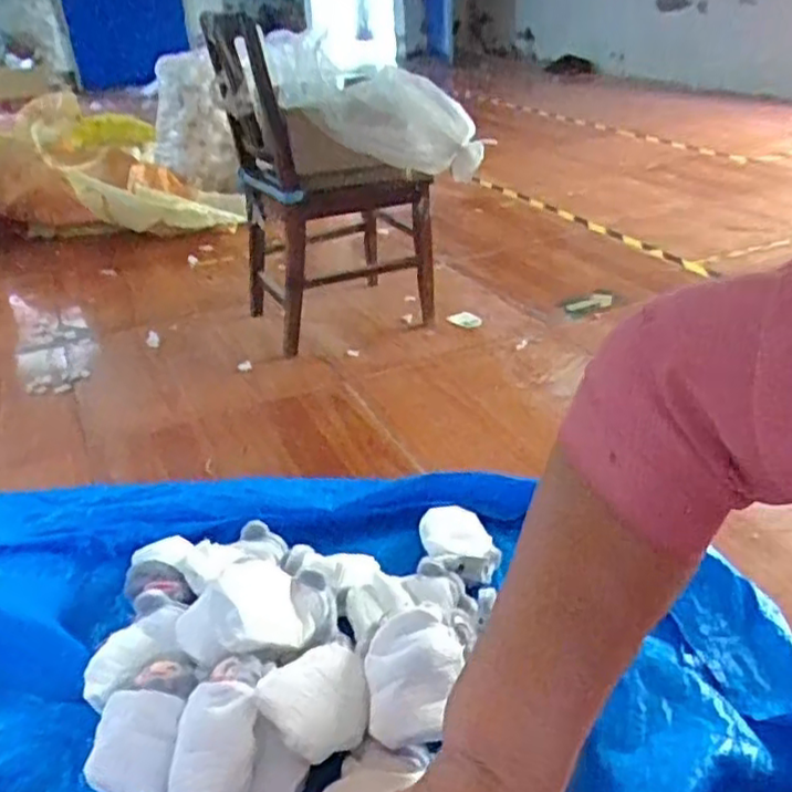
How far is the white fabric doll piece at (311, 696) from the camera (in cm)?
90.9
